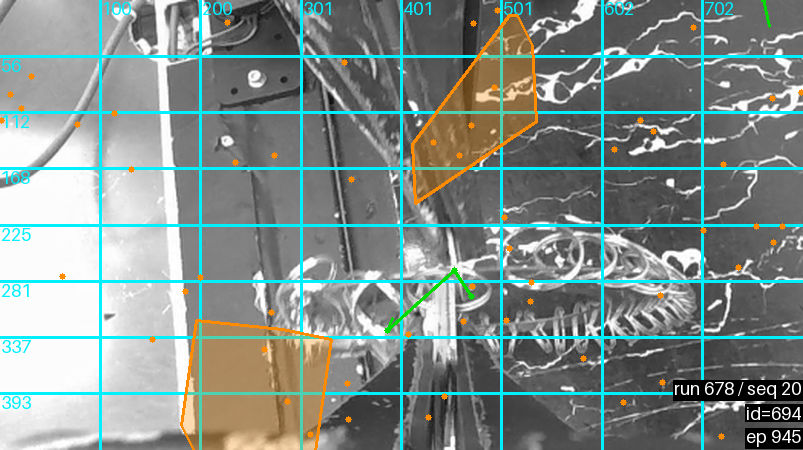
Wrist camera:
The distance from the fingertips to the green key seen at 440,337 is 4 cm.
